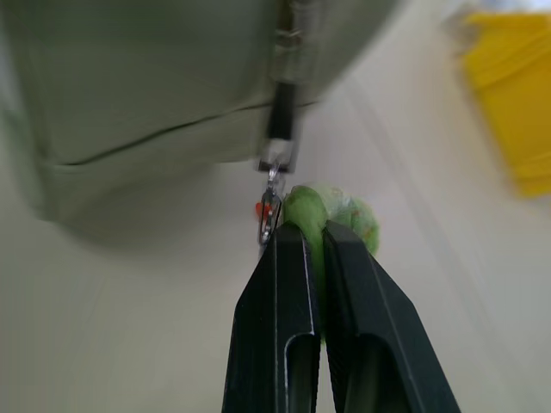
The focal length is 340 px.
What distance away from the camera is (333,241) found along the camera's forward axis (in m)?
0.08

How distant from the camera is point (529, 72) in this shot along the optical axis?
278 millimetres

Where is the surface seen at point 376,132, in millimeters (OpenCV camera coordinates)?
(80, -56, 259)

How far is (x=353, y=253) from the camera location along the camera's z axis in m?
0.07

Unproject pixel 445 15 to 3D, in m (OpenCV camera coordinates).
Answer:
(0.179, -0.196, 0.346)

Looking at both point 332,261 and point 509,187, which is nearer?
point 332,261

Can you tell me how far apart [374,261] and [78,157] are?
0.10 meters

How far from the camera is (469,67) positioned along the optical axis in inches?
12.41

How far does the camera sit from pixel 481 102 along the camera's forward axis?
31.6cm

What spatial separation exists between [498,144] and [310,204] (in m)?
0.31

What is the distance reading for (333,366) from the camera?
0.235 feet

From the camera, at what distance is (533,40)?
27.0 cm

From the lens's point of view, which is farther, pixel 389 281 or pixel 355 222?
pixel 355 222

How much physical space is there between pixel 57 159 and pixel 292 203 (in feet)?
0.26

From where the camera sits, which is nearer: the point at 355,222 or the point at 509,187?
the point at 355,222

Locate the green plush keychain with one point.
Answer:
[338,217]

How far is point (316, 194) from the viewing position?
0.10 m
